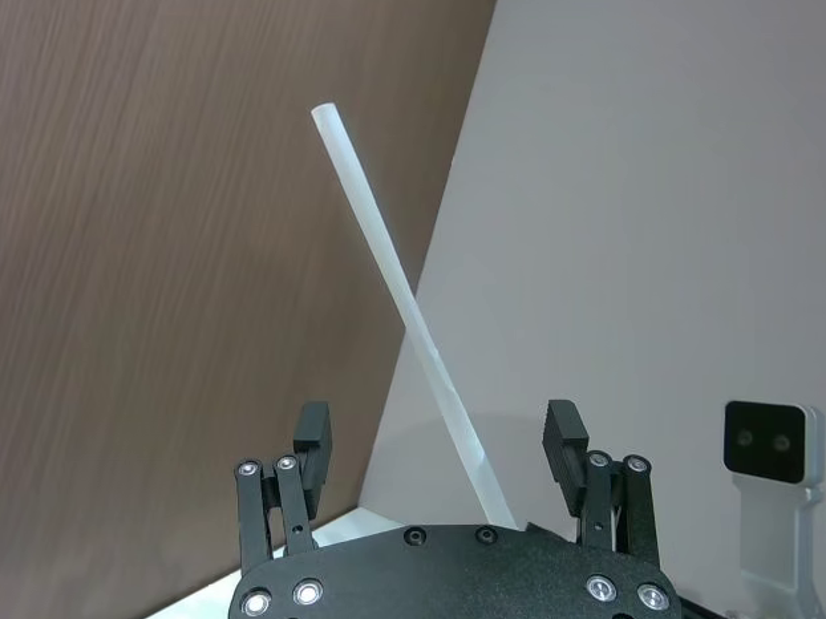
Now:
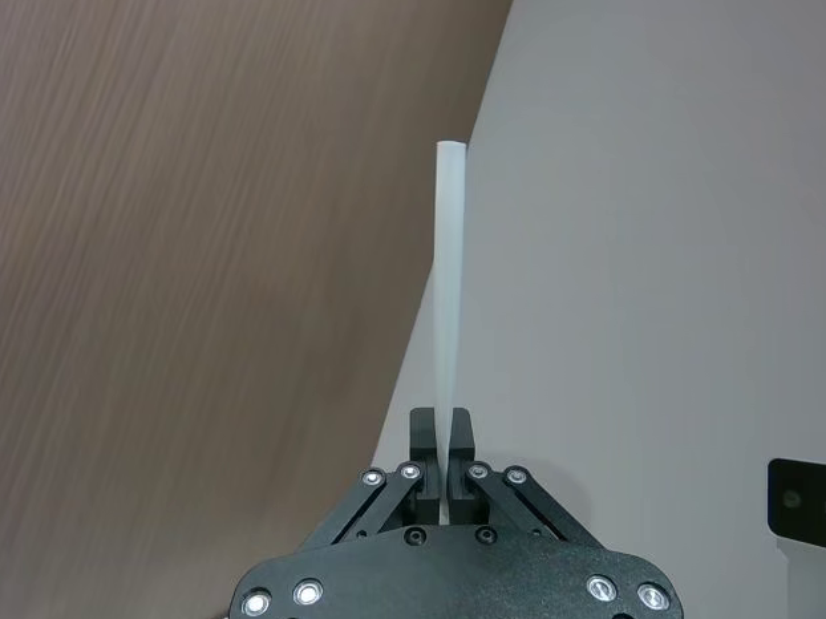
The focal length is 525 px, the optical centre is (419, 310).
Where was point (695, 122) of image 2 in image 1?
[688, 80]
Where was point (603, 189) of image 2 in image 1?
[597, 152]
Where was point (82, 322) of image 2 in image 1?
[86, 294]
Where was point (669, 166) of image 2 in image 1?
[663, 126]
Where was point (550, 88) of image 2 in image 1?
[543, 51]
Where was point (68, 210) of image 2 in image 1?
[64, 189]
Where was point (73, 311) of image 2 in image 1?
[76, 284]
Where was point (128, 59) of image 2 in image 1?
[111, 42]
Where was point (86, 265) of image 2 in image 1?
[86, 240]
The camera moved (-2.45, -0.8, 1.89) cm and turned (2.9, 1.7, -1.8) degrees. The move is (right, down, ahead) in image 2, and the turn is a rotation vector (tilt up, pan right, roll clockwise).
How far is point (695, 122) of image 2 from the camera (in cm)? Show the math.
Match in image 1: (688, 80)
Lens distortion: small
With the camera's turn undone = (688, 80) rotated by (-2.9, -1.7, 1.8) degrees = (670, 122)
Disparity in x = 670 - 695 = -25 px
Pixels from centre = 670 - 419 = 251 px
Depth = (focal length × move right - pixels from centre × move ahead) / disparity = (525 × (-2.45) - 251 × 1.89) / (-25) = (-1286.25 - 474.39) / (-25) = -1760.64 / (-25) = 70.4 cm
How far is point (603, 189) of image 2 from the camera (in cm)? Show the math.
Match in image 1: (597, 152)
Lens distortion: small
With the camera's turn undone = (597, 152) rotated by (-2.9, -1.7, 1.8) degrees = (582, 187)
Disparity in x = 582 - 603 = -21 px
Pixels from centre = 582 - 419 = 163 px
Depth = (focal length × move right - pixels from centre × move ahead) / disparity = (525 × (-2.45) - 163 × 1.89) / (-21) = (-1286.25 - 308.07) / (-21) = -1594.32 / (-21) = 75.9 cm
